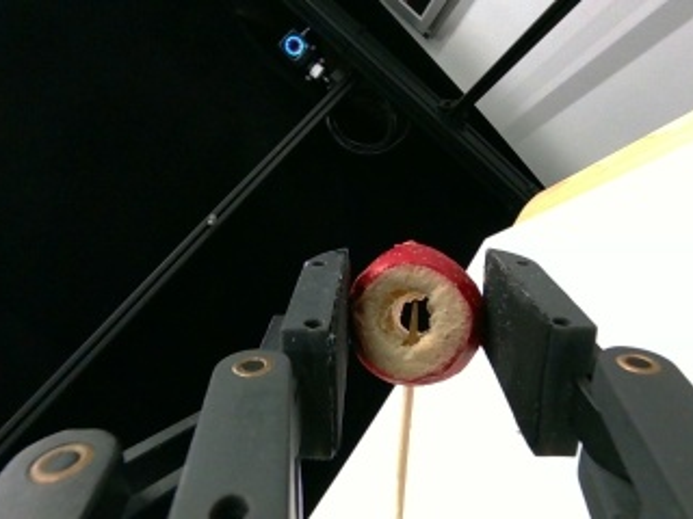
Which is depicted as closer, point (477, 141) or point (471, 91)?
point (471, 91)

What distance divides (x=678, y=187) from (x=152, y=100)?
126.3 centimetres

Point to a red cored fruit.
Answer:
(416, 314)

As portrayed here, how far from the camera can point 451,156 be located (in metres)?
1.462

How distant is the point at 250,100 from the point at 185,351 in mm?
715

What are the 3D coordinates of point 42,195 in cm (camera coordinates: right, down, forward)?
(-71.9, -15.2, 116.0)

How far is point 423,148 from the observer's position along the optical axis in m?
1.510

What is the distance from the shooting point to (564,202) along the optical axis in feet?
1.560

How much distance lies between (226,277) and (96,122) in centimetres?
50.4

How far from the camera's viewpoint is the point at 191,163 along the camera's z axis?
128.2cm

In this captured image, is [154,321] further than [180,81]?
No

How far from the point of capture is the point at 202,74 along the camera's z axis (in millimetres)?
1325

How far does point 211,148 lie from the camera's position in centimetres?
130.5

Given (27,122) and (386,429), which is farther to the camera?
(27,122)

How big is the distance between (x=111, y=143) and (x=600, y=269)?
48.01 inches

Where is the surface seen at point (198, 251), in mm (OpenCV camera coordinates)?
(-377, -20, 1233)

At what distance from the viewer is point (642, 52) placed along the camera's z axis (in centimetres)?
127.6

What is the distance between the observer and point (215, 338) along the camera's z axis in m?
1.228
